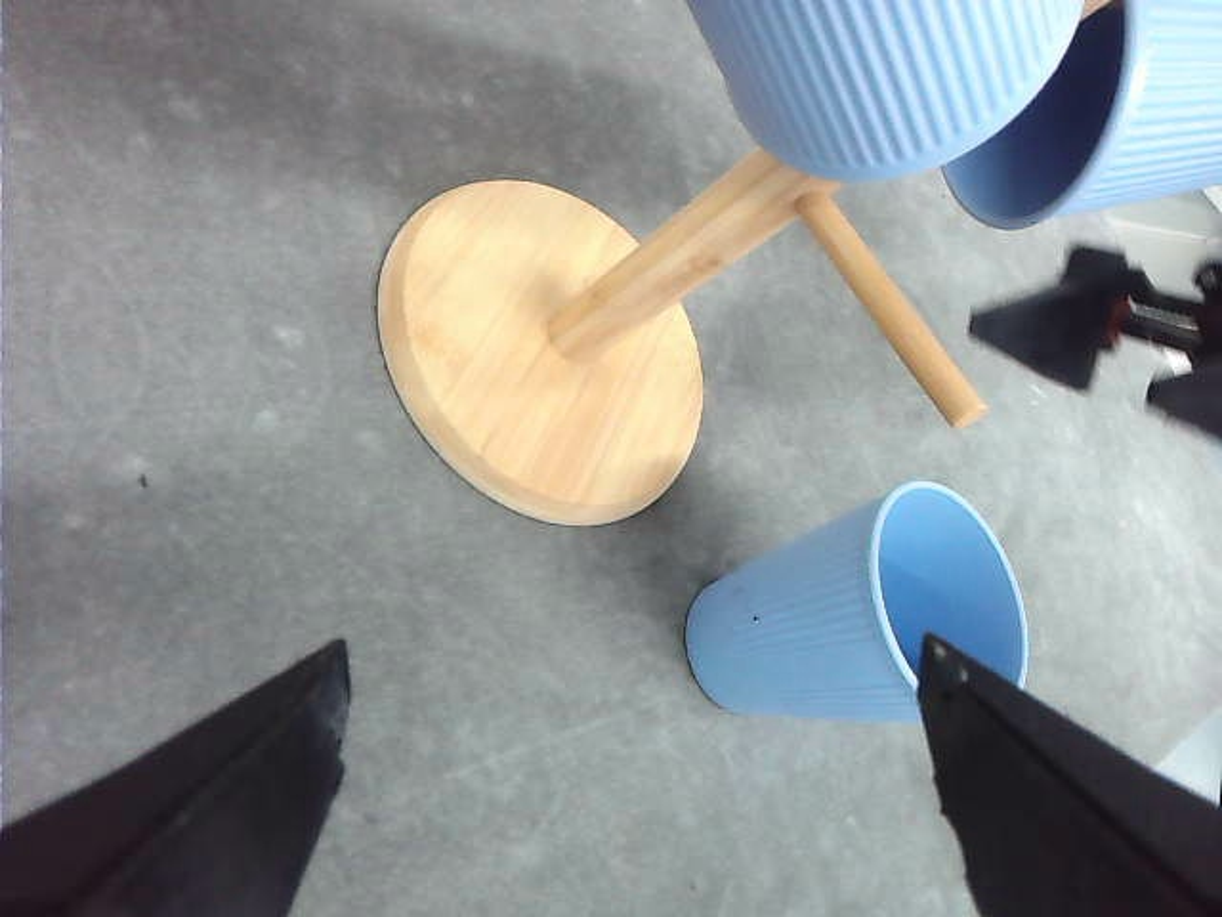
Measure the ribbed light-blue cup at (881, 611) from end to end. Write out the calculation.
Real size ≈ 12.7 cm
Endpoints: (693, 673), (1009, 569)
Apparent size = √((1009 − 693)² + (673 − 569)²) = 333 px
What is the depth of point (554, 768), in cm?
30.8
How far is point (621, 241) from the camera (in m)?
0.398
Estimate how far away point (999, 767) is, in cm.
10.1
